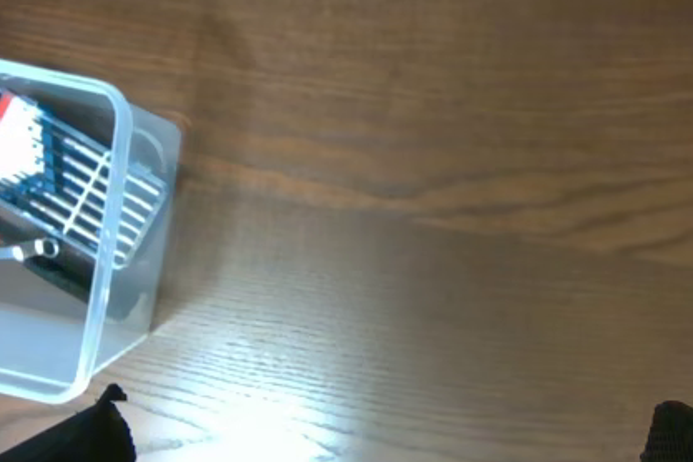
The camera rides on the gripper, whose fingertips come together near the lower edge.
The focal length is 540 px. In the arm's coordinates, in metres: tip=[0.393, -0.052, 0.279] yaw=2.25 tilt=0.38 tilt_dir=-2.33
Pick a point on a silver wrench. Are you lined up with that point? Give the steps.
Silver wrench: pixel (44, 248)
Spot straight below the gripper: (406, 276)
Error right in the picture: about -0.260 m
Error up in the picture: about 0.017 m
Picture right, in the arm's axes = (cos(yaw), sin(yaw)) = (cos(2.25), sin(2.25)) = (-0.628, 0.778)
Picture up, in the arm's axes = (-sin(yaw), cos(yaw)) = (-0.778, -0.628)
Move = error right * picture right + error up * picture up = -0.260 * (-0.628, 0.778) + 0.017 * (-0.778, -0.628) = (0.150, -0.213) m
Goal = tip + move = (0.393, -0.052) + (0.150, -0.213) = (0.543, -0.265) m
Distance to move = sqrt(0.150^2 + (-0.213)^2) = 0.261 m
Lined up (within 0.02 m)? 0.261 >= 0.02, so no
